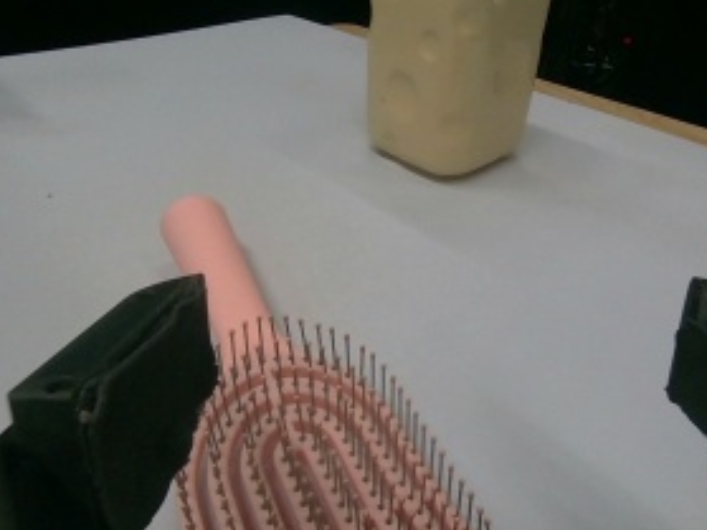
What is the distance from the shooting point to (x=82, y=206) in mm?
307

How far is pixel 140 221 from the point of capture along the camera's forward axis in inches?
11.61

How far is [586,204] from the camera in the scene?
0.315 m

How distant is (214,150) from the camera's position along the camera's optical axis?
36.8 cm

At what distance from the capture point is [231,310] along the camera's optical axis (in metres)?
0.201

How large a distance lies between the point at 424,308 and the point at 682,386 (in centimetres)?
15.9

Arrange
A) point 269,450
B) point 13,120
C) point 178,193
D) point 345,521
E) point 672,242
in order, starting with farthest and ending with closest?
point 13,120
point 178,193
point 672,242
point 269,450
point 345,521

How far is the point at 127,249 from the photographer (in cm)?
27.5

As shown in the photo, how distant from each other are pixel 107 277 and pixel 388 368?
13.7 centimetres

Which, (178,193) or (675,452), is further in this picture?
(178,193)

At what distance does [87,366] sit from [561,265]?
24.0cm

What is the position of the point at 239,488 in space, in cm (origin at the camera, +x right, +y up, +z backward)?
(-3.0, -5.9, -14.7)

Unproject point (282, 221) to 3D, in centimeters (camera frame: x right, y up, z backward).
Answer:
(-3.7, 2.3, -29.7)

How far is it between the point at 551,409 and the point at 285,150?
247 millimetres

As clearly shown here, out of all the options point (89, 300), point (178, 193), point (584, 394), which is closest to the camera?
point (584, 394)

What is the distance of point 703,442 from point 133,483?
0.618 ft

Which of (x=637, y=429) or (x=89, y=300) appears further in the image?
(x=89, y=300)

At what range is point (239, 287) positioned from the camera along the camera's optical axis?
211 millimetres

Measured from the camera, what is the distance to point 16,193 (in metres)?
0.318

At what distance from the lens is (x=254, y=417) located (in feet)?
0.551

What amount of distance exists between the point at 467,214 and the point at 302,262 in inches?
3.93

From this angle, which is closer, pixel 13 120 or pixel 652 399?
pixel 652 399

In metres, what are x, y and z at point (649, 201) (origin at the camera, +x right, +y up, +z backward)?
(0.177, 0.038, -0.319)
